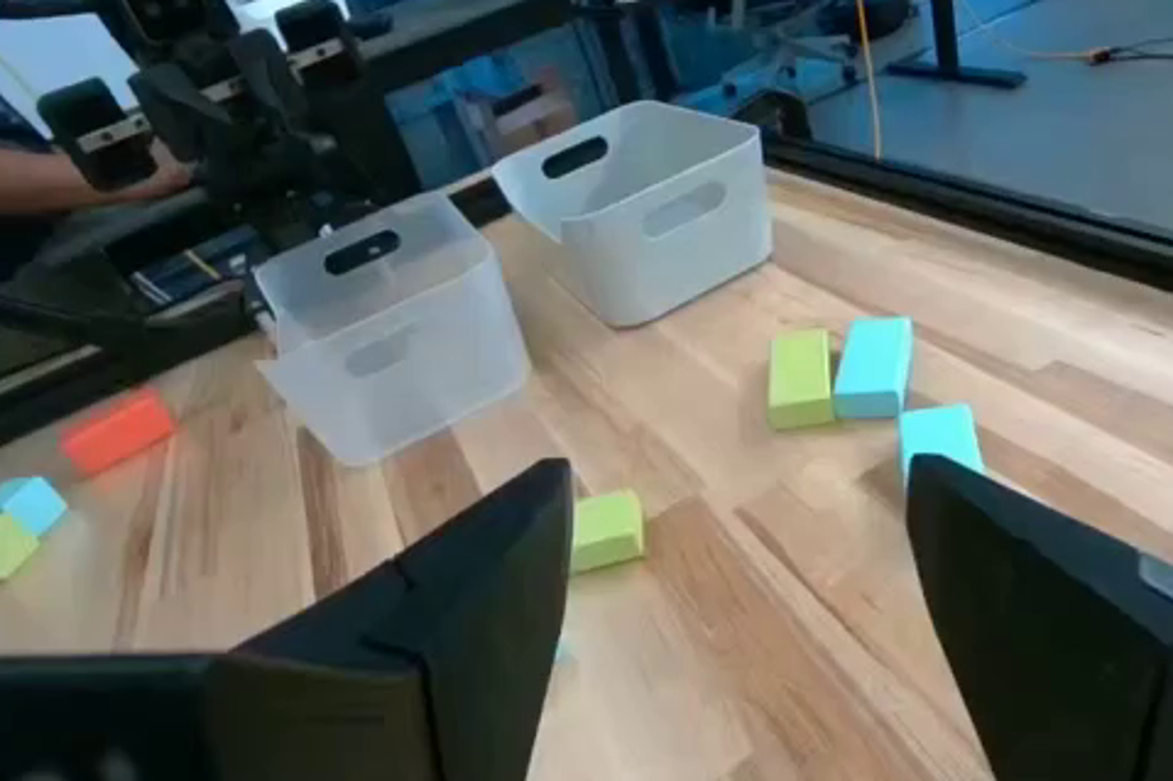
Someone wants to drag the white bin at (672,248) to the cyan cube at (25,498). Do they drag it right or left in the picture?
Left.
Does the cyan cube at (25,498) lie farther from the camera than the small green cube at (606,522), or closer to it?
Farther.
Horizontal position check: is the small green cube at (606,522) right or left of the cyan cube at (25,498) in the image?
Right.
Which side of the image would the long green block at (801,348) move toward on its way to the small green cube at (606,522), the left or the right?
Left.
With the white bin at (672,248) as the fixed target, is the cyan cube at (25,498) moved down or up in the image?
Up.
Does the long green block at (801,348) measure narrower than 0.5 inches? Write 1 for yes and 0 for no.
0
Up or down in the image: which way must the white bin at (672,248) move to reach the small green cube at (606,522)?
Down.
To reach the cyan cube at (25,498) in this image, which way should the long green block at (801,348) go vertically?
Down.
